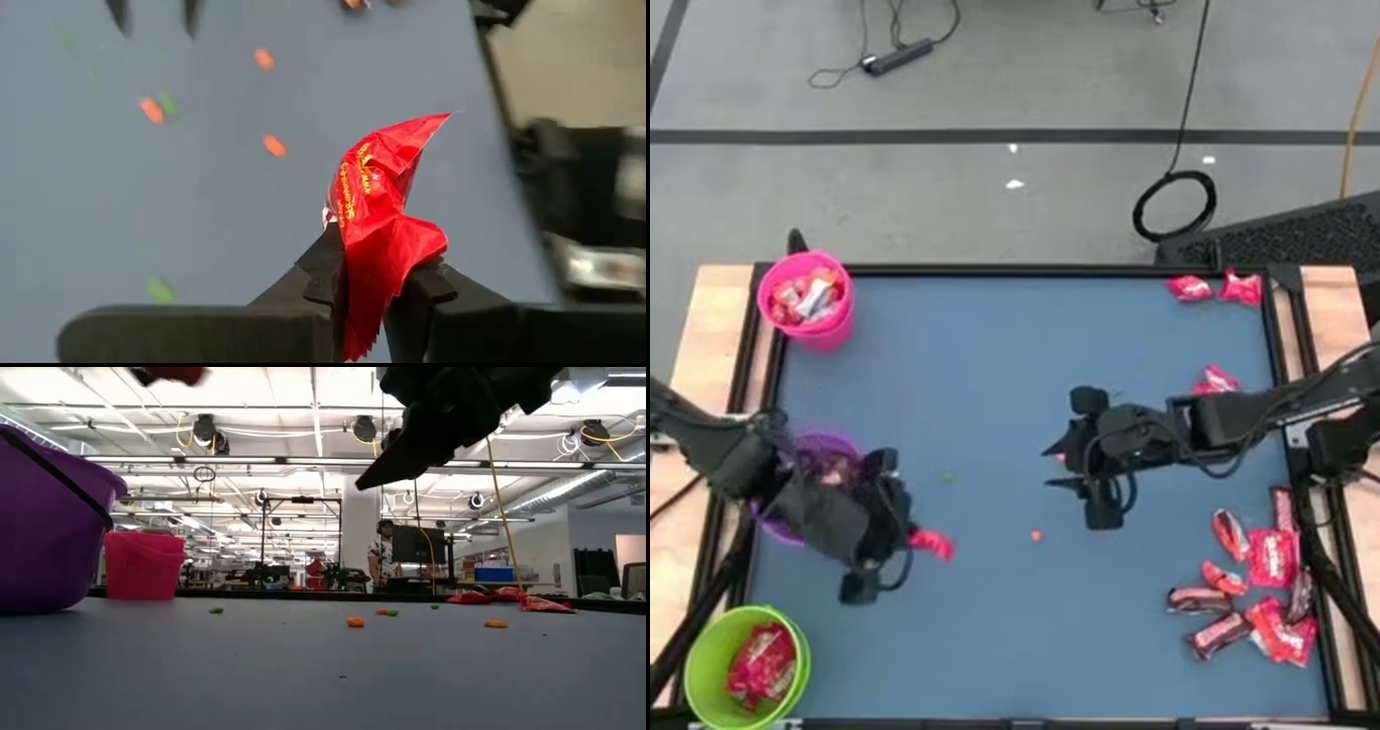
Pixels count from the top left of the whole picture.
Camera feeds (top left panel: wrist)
To line the gripper up with the shiny red wrapped candy at x=378, y=218, it should move 3 mm to the right and 20 mm up.
